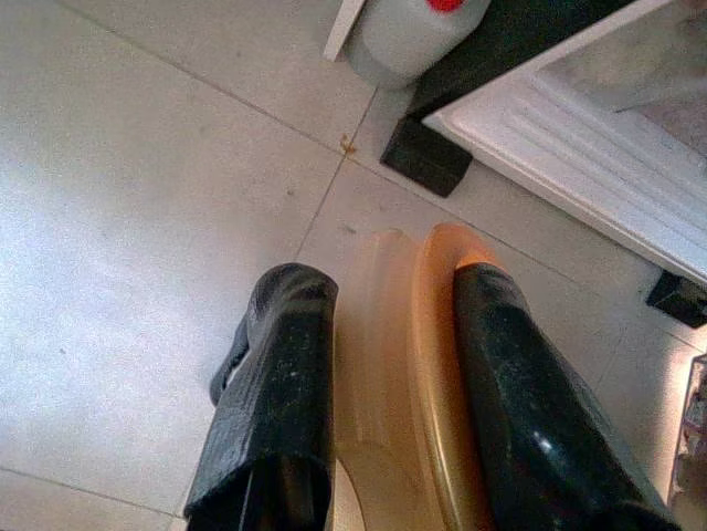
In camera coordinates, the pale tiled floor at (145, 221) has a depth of 0.608 metres.
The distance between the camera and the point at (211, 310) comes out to 0.636 metres.
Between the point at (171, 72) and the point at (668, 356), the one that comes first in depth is the point at (171, 72).
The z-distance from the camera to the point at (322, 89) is 0.644 metres.
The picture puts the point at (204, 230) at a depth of 0.628 metres.
